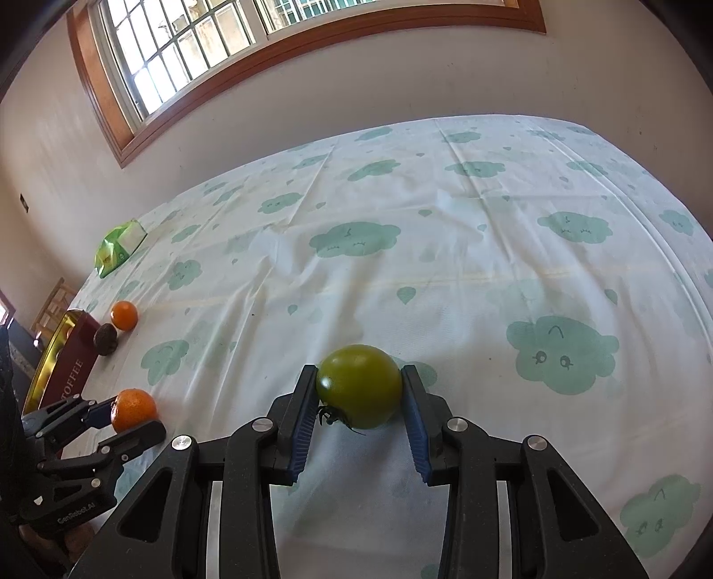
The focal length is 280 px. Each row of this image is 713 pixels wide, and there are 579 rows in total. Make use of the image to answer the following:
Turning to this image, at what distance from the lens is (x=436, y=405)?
92 mm

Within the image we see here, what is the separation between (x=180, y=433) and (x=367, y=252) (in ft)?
0.605

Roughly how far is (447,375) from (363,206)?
0.590ft

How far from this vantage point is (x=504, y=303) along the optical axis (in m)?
0.140

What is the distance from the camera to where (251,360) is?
16.2 centimetres

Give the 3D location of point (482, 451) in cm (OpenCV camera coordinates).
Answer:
(3.6, 4.3, 6.5)

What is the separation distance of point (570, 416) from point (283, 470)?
0.121 meters

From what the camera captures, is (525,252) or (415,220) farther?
(415,220)

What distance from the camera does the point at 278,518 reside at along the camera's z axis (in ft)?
0.311

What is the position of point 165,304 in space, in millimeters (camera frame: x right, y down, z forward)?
(-207, 3, 243)

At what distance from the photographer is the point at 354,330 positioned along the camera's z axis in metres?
0.157

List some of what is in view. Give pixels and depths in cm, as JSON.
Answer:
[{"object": "green tomato", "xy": [359, 385], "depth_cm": 9.9}]

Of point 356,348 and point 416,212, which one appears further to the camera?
point 416,212

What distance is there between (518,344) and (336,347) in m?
0.099

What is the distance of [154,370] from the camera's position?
18.2 centimetres

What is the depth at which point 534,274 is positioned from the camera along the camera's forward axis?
0.146 m

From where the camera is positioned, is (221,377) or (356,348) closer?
(356,348)

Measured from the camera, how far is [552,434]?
0.089 meters
